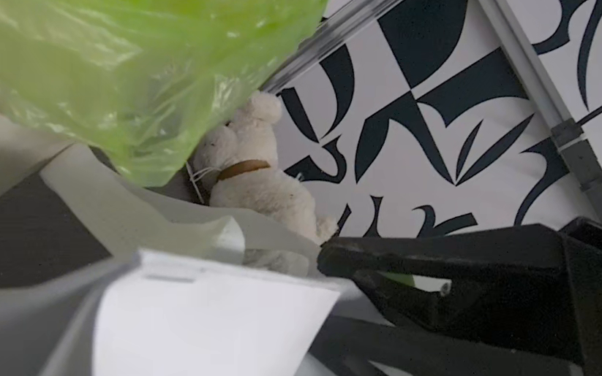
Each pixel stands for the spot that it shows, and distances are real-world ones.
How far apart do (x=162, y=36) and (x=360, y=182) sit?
29.45 inches

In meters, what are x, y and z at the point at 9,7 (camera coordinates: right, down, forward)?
(-0.057, -0.033, 0.095)

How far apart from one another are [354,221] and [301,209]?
258mm

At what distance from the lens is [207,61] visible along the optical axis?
0.445ft

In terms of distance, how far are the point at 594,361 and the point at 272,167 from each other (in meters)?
0.552

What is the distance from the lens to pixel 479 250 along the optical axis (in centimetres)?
17.1

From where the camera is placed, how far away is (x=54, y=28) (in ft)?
0.336

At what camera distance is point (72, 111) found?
0.118 meters

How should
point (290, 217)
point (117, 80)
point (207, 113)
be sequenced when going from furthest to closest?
point (290, 217) > point (207, 113) > point (117, 80)

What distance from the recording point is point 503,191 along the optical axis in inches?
30.63

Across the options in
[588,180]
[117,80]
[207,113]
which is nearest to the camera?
[117,80]

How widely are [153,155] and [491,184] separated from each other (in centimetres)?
72.2

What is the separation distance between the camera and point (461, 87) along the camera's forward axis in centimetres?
81.8

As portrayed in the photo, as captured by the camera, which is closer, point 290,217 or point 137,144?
point 137,144

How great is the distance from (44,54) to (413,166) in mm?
761

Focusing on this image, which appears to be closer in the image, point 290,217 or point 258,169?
point 290,217

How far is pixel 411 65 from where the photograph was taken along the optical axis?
850 mm

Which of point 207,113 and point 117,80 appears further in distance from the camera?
point 207,113

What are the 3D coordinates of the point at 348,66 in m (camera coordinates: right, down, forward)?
(0.075, -0.189, 0.890)

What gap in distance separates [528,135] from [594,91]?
0.305 ft

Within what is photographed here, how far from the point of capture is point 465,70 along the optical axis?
81.9 centimetres

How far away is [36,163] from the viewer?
0.537ft

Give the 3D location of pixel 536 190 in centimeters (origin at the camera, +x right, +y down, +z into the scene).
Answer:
(33.6, 1.0, 76.2)
